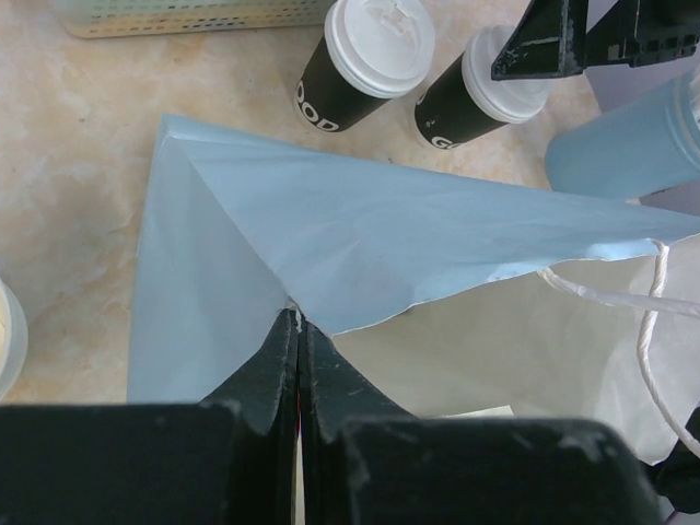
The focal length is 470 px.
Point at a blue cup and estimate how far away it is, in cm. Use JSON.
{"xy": [638, 152], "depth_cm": 48.5}
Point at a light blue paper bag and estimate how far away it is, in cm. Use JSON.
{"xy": [283, 223], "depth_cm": 18.6}
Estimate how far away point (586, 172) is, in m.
0.535
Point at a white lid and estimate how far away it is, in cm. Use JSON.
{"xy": [380, 37], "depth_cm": 35.1}
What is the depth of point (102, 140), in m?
0.373
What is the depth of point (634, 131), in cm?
48.4
